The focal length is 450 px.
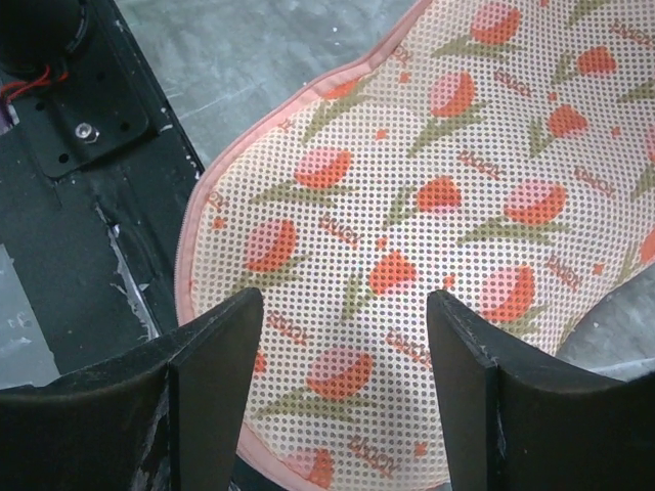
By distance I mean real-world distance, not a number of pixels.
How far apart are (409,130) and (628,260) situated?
0.403ft

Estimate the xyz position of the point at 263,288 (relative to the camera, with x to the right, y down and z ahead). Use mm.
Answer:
(-30, 21, 214)

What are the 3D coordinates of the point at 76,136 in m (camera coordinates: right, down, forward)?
(-0.152, -0.066, 0.280)

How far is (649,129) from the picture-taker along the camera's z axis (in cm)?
21.4

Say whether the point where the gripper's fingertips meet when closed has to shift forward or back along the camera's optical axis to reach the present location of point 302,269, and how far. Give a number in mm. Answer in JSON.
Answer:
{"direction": "forward", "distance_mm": 65}

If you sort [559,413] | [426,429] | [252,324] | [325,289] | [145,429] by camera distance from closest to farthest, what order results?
[559,413] → [145,429] → [252,324] → [426,429] → [325,289]

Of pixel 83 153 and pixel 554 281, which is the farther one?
pixel 83 153

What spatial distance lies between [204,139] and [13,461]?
253 mm

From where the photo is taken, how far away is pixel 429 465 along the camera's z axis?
18.0 cm

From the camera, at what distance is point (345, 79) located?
8.92 inches

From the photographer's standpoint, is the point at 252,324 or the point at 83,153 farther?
the point at 83,153

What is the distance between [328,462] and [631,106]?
22.9 centimetres

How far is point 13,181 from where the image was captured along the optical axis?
0.28m

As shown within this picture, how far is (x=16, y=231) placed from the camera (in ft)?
0.90

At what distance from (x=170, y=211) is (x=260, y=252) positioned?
3.44 inches

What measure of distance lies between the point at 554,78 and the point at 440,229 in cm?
10.5

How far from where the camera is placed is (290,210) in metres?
0.22

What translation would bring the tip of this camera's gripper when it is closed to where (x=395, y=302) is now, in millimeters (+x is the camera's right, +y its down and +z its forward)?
(26, 8, 52)

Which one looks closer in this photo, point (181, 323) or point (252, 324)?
point (252, 324)

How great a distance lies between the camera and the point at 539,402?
54 millimetres

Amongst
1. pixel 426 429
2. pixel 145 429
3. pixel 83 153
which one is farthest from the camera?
pixel 83 153

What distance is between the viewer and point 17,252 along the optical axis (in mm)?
271

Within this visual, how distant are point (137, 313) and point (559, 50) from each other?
27.1 cm

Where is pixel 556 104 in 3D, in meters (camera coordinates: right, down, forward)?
(0.117, -0.072, 0.218)

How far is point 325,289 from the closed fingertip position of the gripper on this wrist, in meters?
0.06

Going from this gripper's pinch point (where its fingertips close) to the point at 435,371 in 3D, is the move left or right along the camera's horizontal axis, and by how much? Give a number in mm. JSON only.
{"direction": "right", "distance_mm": 26}

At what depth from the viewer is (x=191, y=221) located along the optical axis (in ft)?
0.68
